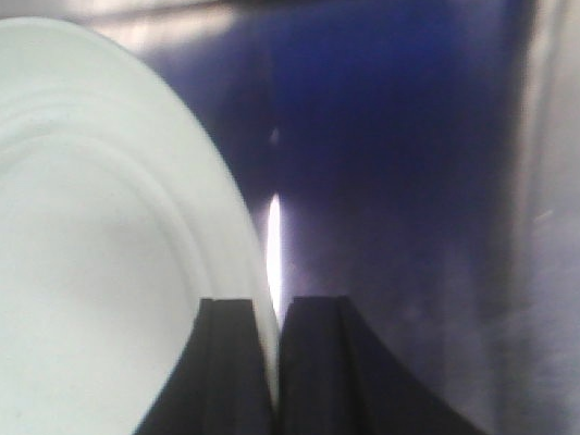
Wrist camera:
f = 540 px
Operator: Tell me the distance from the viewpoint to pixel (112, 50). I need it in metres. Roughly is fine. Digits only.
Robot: 0.14
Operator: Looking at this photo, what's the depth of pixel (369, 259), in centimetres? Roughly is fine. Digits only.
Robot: 29
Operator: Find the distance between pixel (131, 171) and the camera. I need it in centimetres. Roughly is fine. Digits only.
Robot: 15
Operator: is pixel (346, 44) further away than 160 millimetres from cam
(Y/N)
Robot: Y
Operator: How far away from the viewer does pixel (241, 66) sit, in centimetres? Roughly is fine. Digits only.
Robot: 38
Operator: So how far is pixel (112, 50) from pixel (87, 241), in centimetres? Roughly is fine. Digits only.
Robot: 6
